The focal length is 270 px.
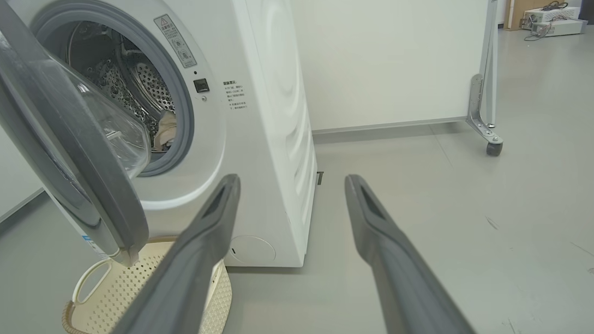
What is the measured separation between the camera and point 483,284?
1.778ft

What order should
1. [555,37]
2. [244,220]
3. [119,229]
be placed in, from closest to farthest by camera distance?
[119,229], [244,220], [555,37]

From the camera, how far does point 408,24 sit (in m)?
0.902

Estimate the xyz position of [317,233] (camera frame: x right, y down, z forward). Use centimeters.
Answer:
(5.5, 18.7, 74.6)

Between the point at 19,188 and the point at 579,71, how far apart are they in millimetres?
2838

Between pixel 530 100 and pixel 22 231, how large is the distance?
228.8cm

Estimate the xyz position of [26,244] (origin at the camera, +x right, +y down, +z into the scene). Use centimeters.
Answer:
(-104.1, 29.5, 93.6)

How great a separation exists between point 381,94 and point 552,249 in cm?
67.1

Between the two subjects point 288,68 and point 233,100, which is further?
point 288,68

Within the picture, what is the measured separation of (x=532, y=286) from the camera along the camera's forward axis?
0.519 m

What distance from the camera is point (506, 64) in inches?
69.98

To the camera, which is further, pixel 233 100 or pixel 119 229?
pixel 233 100

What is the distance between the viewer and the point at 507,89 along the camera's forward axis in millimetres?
1404

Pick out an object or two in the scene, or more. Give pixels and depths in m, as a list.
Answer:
- warning sticker (175, 41): 0.402 m

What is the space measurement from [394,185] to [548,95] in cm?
99.0

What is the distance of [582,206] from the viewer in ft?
2.188

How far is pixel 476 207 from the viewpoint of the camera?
73.1cm

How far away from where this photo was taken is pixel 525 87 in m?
1.381
